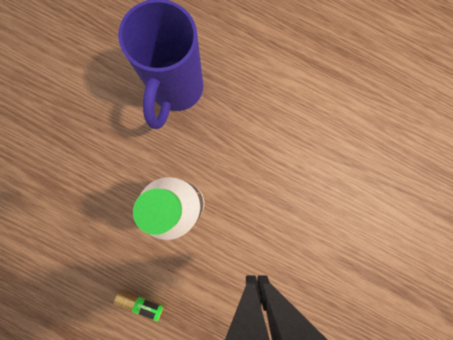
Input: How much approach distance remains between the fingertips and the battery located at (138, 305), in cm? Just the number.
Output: 5.6
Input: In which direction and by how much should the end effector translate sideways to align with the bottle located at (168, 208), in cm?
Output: left: 6.1
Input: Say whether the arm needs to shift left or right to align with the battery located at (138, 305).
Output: left
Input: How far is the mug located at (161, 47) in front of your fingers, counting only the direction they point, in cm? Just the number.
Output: 8.6
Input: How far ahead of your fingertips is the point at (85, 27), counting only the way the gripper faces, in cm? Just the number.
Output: 12.1
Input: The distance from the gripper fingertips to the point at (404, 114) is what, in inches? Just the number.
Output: 11.0
